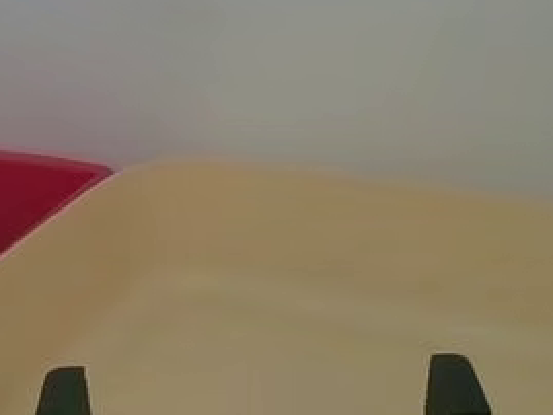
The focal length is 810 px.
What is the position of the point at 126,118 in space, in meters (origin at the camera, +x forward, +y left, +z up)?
(0.473, 0.089, 0.053)

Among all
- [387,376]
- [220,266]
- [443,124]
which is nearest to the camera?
[387,376]

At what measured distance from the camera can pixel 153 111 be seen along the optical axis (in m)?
0.47

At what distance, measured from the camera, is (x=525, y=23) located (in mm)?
403

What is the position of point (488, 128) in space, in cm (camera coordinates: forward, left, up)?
(42.8, -11.0, 4.1)

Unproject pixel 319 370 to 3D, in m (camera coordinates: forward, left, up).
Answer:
(0.404, -0.021, -0.081)

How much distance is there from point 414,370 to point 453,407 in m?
0.25

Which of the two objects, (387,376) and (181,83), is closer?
(387,376)

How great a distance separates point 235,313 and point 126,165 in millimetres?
114

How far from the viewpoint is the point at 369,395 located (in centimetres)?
38.9

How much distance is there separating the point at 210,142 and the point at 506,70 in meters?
0.17

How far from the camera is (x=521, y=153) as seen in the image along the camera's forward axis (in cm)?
42.9

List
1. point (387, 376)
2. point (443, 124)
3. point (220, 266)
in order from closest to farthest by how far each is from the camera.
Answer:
point (387, 376), point (443, 124), point (220, 266)

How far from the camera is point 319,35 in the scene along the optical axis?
16.92 inches

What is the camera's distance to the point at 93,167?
1.510ft

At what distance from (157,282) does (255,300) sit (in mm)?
58

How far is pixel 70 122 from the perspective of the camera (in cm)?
48.1

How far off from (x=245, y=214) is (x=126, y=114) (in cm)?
9.4

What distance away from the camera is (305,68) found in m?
0.44

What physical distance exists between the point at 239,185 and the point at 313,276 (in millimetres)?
66

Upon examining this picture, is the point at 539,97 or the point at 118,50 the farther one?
the point at 118,50

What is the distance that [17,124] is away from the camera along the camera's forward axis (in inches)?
19.25
